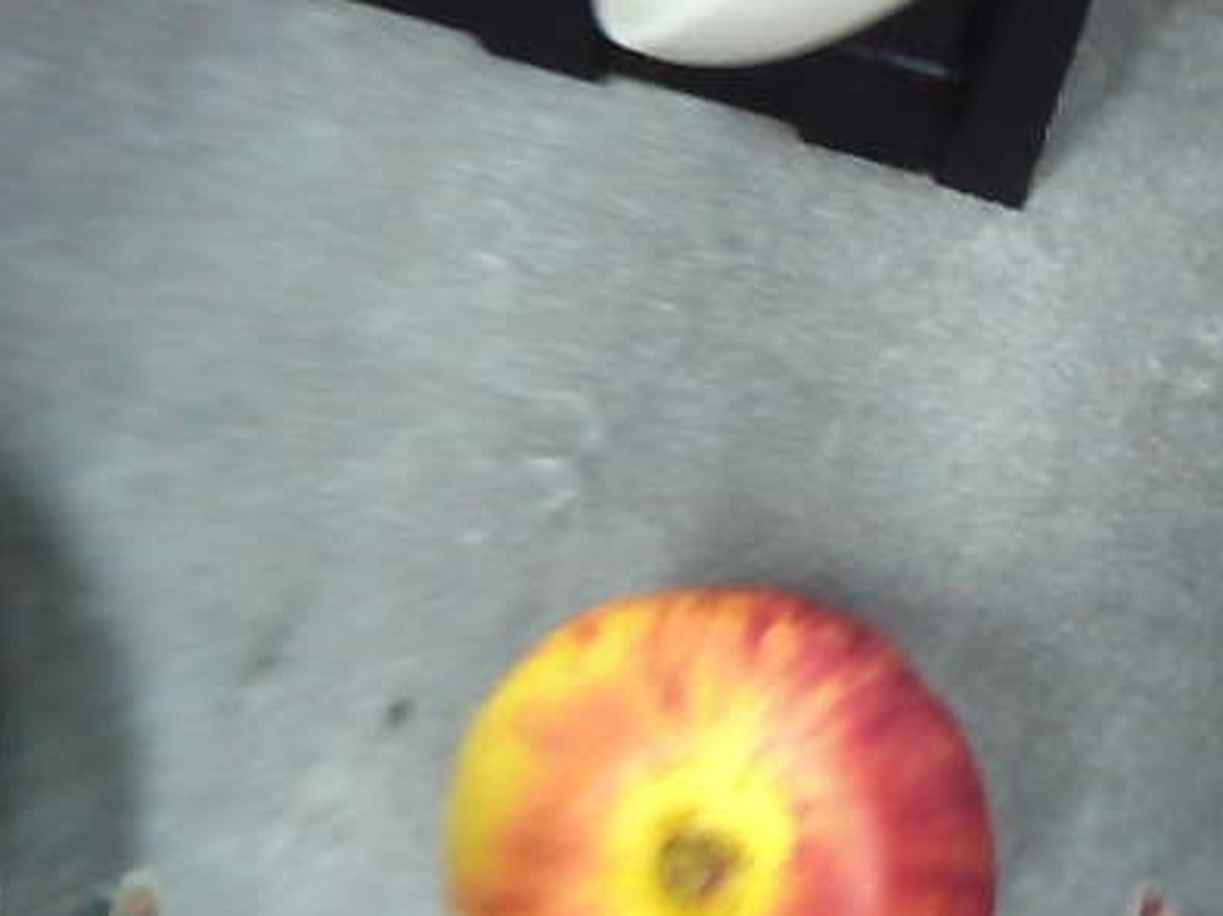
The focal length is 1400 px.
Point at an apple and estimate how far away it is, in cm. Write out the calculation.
Pixel: (724, 861)
Edges: (448, 864), (991, 864)
Span in pixels = 991 − 448 = 543 px
Actual span ≈ 6.4 cm
Distance from the camera = focal length × actual span ÷ span in pixels = 1400 × 6.4 ÷ 543 = 16.5 cm
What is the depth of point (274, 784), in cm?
23.0
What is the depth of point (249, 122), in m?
0.260
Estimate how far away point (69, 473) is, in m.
0.245
